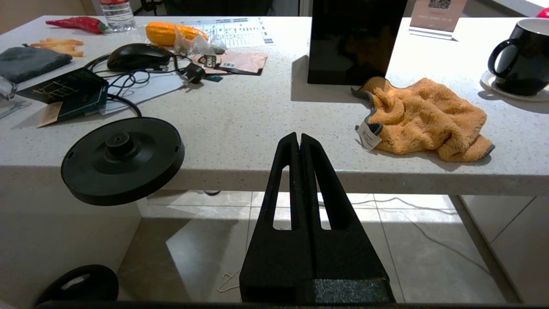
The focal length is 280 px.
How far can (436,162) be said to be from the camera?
1.149 feet

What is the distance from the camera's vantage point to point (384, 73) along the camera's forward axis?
48.0cm

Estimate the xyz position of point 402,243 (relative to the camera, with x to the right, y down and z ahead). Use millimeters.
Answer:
(545, 383, 1177)

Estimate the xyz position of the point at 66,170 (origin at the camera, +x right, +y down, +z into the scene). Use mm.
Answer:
(-246, 21, 333)

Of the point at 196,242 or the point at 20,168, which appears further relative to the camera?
the point at 196,242

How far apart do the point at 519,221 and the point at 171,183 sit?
1178mm

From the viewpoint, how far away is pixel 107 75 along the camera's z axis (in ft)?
1.758

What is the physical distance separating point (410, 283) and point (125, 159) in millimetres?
1124

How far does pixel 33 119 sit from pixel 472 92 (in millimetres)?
715

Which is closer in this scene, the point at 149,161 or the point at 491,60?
the point at 149,161

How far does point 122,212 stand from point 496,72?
1290 mm

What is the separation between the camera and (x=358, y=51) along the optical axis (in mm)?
458

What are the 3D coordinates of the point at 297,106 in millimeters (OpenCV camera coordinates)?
(38, -75, 448)

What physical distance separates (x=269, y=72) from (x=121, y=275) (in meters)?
1.075

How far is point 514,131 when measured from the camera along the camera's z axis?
392 millimetres

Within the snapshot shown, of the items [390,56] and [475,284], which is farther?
[475,284]

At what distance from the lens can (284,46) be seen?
63.9 centimetres

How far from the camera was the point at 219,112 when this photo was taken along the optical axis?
438 mm

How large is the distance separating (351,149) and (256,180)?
0.426 ft

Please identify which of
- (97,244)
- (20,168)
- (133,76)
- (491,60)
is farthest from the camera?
(97,244)

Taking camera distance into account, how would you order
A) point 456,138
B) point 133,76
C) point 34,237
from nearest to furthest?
point 456,138 < point 133,76 < point 34,237

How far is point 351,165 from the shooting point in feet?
1.141

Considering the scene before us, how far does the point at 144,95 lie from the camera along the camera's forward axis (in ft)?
1.565
